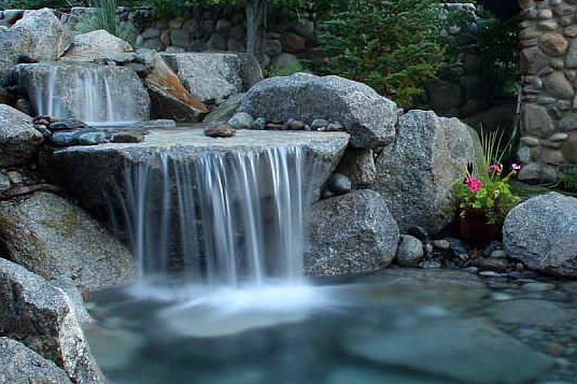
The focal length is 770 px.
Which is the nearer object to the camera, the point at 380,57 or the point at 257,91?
the point at 257,91

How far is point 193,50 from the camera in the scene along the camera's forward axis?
1112cm

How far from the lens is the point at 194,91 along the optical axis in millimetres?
8338

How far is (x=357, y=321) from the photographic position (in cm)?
437

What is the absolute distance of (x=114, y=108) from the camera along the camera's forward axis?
7.52 metres

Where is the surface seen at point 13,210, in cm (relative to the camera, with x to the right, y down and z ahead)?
(-167, 11, 508)

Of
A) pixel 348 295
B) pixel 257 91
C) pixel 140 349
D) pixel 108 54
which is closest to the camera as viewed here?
pixel 140 349

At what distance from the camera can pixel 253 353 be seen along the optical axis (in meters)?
3.95

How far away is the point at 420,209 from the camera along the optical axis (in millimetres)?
5844

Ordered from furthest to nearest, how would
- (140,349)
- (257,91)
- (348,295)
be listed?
1. (257,91)
2. (348,295)
3. (140,349)

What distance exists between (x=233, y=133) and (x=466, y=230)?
1.89 meters

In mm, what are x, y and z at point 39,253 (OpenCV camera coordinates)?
(-1490, 370, 4991)

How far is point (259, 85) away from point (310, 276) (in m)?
1.92

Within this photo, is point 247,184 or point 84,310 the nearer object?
point 84,310

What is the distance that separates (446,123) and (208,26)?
571 centimetres

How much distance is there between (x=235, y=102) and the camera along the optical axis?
7237 mm

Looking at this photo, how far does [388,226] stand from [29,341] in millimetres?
3020

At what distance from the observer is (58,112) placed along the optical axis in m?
7.01

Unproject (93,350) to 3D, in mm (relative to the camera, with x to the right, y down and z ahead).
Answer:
(-927, 765, 3945)

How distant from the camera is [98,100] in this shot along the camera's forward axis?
7.38m

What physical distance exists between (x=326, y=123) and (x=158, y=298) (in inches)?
75.7

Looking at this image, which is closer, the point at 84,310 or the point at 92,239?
the point at 84,310

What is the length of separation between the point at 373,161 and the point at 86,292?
2.22m
